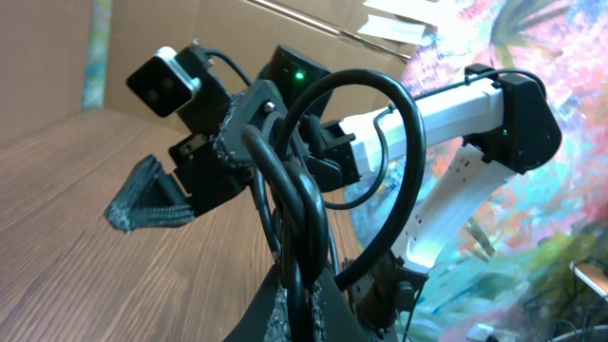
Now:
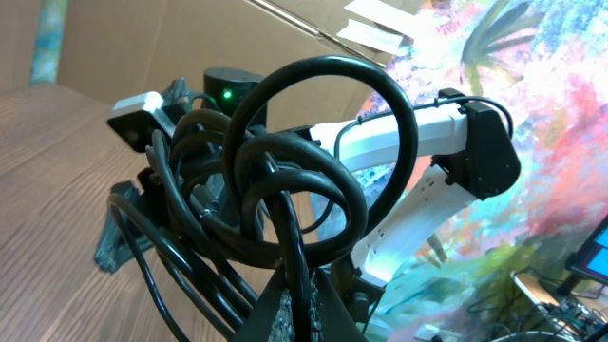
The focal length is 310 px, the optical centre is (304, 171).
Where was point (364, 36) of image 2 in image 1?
[385, 30]
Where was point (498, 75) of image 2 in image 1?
[532, 53]
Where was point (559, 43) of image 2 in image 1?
[599, 11]
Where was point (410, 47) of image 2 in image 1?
[434, 35]
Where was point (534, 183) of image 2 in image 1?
[586, 165]
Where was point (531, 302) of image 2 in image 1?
[597, 295]
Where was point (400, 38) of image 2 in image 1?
[422, 27]
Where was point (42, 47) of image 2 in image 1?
[90, 75]
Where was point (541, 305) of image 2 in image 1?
[607, 297]
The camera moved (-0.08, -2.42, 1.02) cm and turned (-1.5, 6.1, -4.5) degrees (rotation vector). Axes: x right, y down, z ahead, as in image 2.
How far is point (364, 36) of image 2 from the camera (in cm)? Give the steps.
Same point in image 1: (385, 30)
Lens distortion: small
Without the rotation = (385, 30) rotated by (1.5, -6.1, 4.5) degrees = (362, 29)
Parallax in y = 29 - 36 = -7 px, too small to triangulate
Estimated depth ~ 84.6 cm
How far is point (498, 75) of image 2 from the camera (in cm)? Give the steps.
Same point in image 1: (532, 53)
Lens distortion: small
Without the rotation = (532, 53) rotated by (1.5, -6.1, 4.5) degrees = (495, 68)
Parallax in y = 68 - 75 = -7 px, too small to triangulate
Estimated depth ~ 94.0 cm
